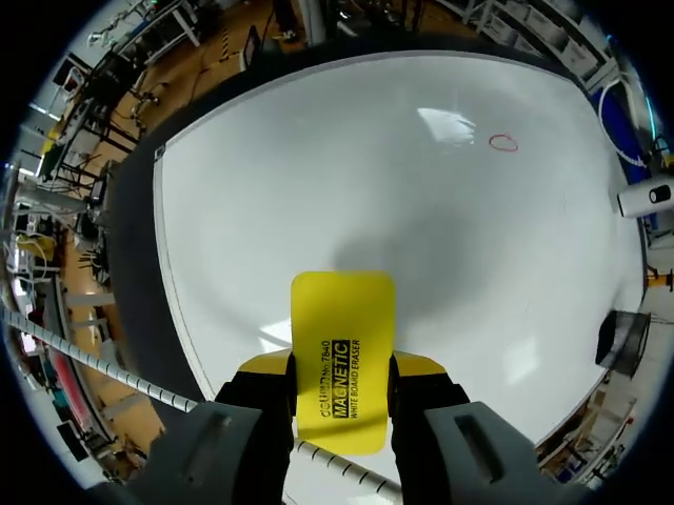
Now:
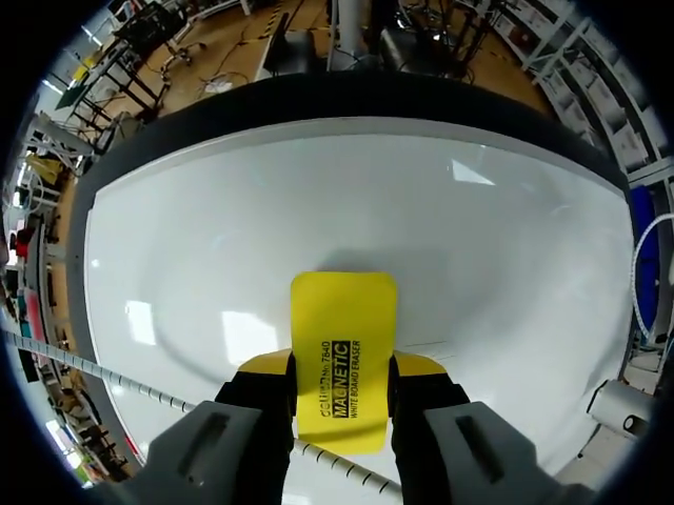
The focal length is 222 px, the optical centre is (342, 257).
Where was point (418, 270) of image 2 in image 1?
[473, 106]
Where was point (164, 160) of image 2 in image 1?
[273, 83]
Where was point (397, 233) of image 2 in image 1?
[455, 92]
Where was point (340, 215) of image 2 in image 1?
[426, 86]
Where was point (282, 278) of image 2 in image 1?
[414, 112]
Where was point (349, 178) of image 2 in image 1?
[420, 73]
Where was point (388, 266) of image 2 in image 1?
[460, 104]
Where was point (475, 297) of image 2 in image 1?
[505, 118]
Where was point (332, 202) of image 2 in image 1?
[419, 82]
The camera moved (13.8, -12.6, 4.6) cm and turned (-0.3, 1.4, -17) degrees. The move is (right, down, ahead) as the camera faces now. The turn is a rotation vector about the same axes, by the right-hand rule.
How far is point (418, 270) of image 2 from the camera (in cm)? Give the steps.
In image 1: (473, 106)
Lens distortion: too large to triangulate
Depth by eye ≈ 12.6 cm
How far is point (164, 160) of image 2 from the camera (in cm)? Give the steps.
In image 1: (273, 83)
Lens distortion: too large to triangulate
Depth by eye ≈ 13.7 cm
